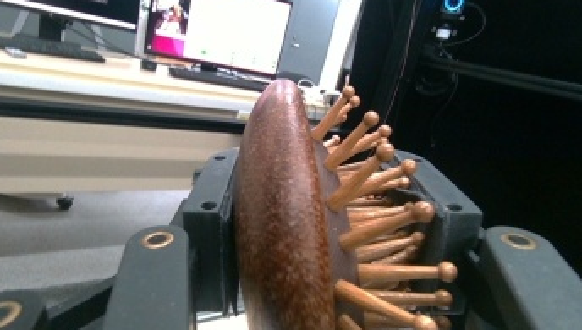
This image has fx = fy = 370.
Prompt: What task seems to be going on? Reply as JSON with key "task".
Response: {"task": "gripping a hairbrush"}

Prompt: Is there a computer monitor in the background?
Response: Yes, there is.

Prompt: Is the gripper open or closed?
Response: Closed around an object

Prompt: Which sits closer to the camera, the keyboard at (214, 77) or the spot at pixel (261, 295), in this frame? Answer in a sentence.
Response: Of the keyboard at (214, 77) and the spot at pixel (261, 295), the lower depth value goes to the spot at pixel (261, 295).

